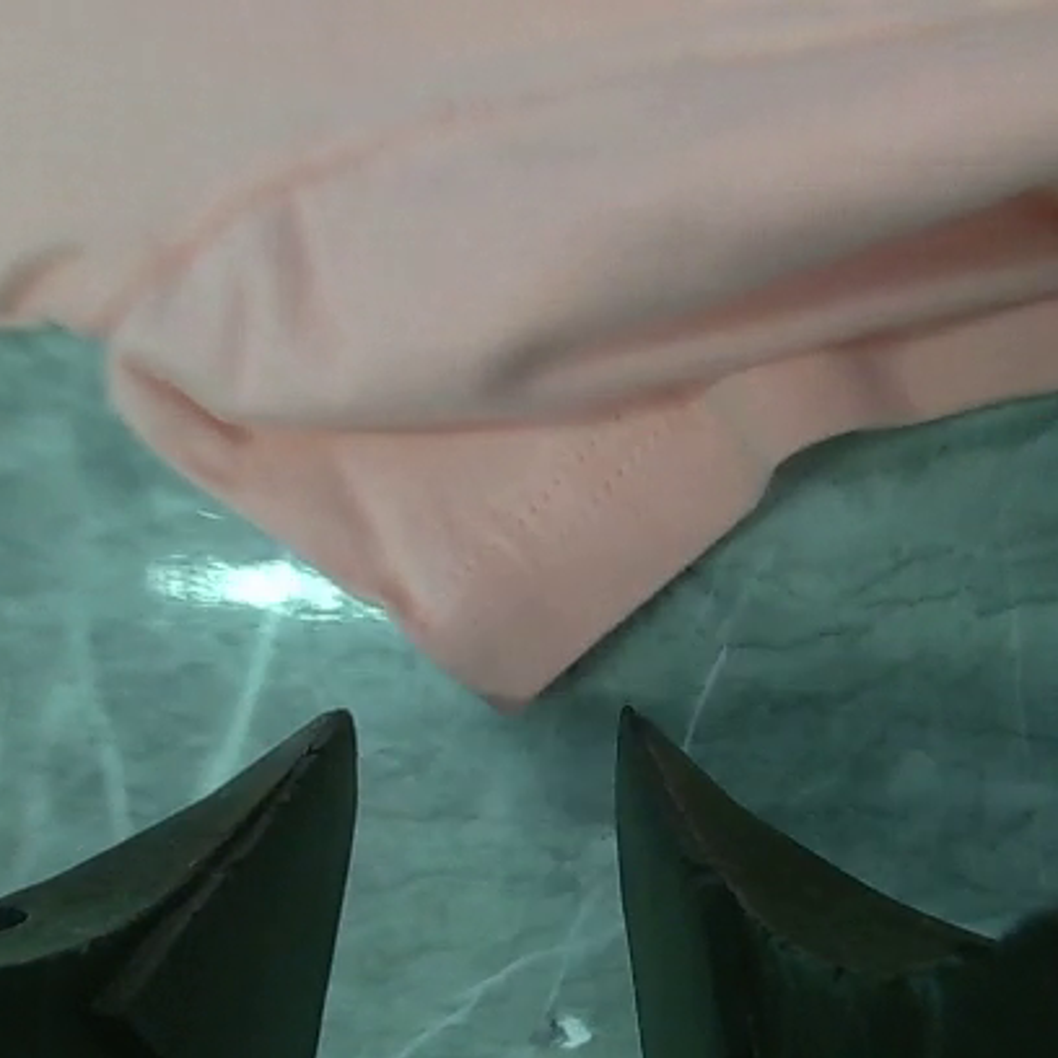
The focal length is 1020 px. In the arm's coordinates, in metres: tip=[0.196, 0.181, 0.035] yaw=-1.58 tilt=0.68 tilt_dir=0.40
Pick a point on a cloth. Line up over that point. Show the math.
Cloth: at (213, 175)
Where the gripper would land: (527, 697)
Gap right in the image ≈ -0.054 m
Gap up in the image ≈ 0.084 m
Image right, in the arm's axes = (cos(yaw), sin(yaw)) = (cos(-1.58), sin(-1.58)) = (-0.009, -1.000)
Image up, in the arm's axes = (-sin(yaw), cos(yaw)) = (1.000, -0.009)
Move = gap right × image right + gap up × image up = -0.054 × (-0.009, -1.000) + 0.084 × (1.000, -0.009) = (0.084, 0.053) m
Target = tip + move = (0.196, 0.181) + (0.084, 0.053) = (0.280, 0.234) m
Distance to move = √(0.084² + 0.053²) = 0.099 m
Already lined up (within 0.02 m)? 0.099 ≥ 0.02, so no
